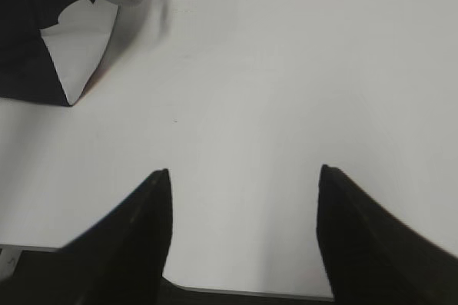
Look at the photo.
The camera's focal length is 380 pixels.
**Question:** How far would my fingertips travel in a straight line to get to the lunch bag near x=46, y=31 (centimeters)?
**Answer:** The fingertips are 33.3 cm from the lunch bag near x=46, y=31.

